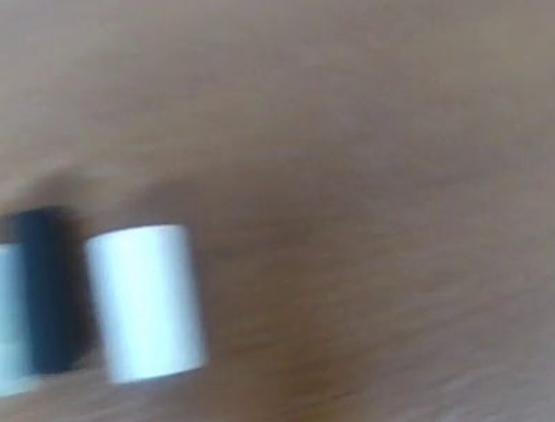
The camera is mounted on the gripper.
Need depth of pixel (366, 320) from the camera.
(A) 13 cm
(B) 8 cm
A
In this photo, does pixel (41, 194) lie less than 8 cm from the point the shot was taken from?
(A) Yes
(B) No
B
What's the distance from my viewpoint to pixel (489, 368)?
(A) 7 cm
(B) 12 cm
B
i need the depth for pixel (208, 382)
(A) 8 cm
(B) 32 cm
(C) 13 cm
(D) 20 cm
C
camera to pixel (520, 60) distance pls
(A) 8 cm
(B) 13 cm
B
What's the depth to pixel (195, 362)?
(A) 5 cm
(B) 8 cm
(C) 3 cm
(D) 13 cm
D
